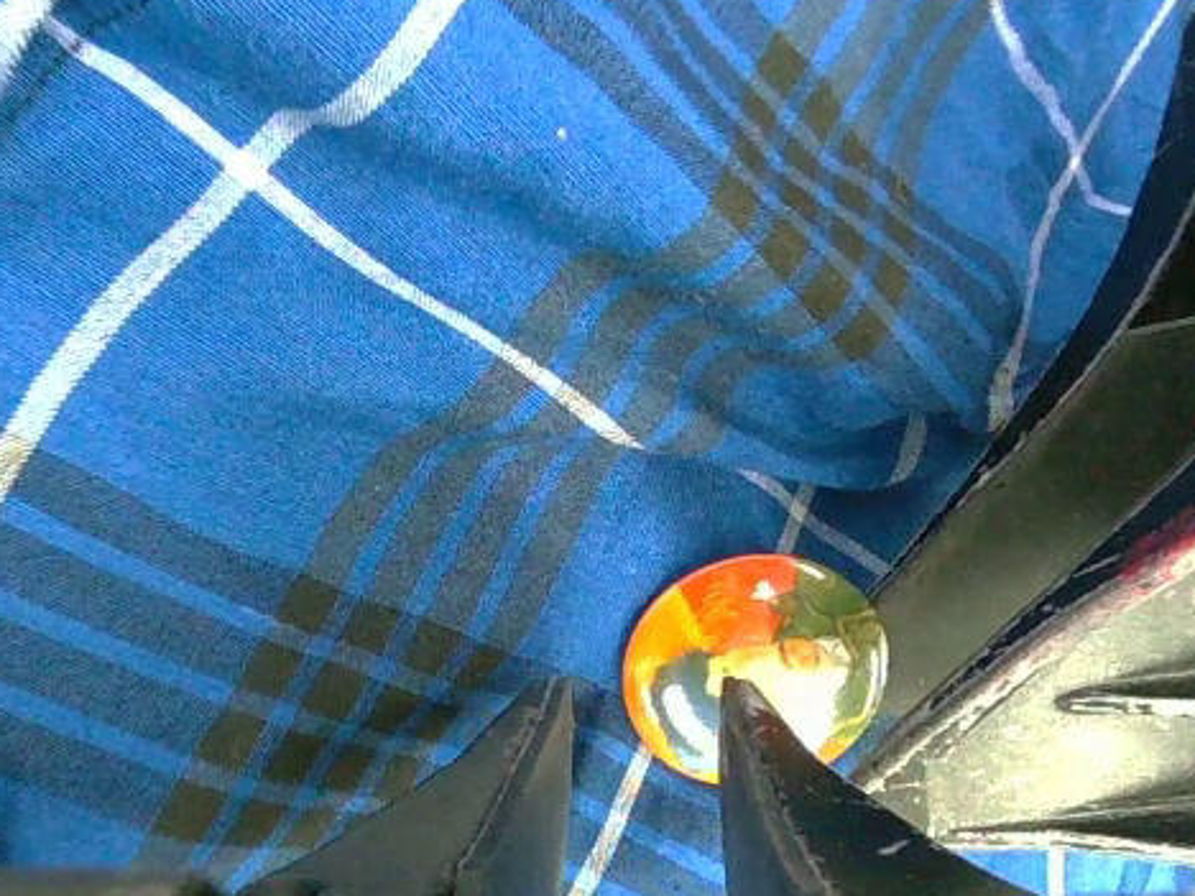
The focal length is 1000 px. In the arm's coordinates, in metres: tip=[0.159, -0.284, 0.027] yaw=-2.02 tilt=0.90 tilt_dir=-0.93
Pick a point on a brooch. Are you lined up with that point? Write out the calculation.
Brooch: at (754, 670)
Going straight down, the gripper lands at: (616, 695)
Offset right in the picture ≈ 0.015 m
Offset up in the picture ≈ 0.005 m
Picture right, in the arm's axes = (cos(yaw), sin(yaw)) = (cos(-2.02), sin(-2.02)) = (-0.434, -0.901)
Picture up, in the arm's axes = (-sin(yaw), cos(yaw)) = (0.901, -0.434)
Move = offset right * picture right + offset up * picture up = 0.015 * (-0.434, -0.901) + 0.005 * (0.901, -0.434) = (-0.002, -0.016) m
New position = tip + move = (0.159, -0.284) + (-0.002, -0.016) = (0.157, -0.300) m
Length of the move = sqrt((-0.002)^2 + (-0.016)^2) = 0.016 m
Lined up (within 0.02 m)? 0.016 < 0.02, so yes
